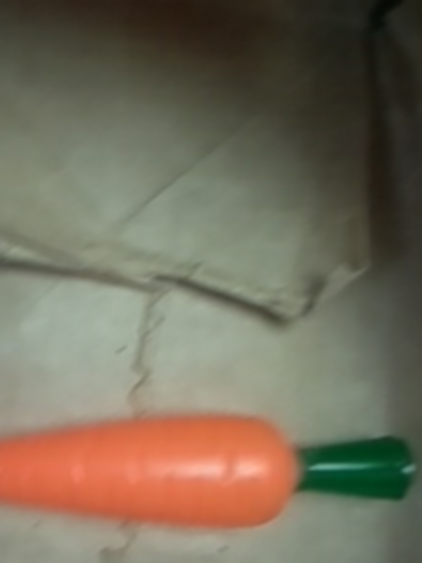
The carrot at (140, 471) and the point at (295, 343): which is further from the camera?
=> point at (295, 343)
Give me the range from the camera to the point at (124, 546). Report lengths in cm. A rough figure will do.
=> 17
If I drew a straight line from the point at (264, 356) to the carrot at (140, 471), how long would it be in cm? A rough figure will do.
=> 5
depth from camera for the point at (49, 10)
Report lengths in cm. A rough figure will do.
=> 19
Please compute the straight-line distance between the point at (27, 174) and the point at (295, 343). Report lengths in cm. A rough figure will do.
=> 9
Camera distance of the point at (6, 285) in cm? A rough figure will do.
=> 17
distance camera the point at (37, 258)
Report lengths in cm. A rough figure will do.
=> 17
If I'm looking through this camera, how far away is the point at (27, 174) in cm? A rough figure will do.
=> 18
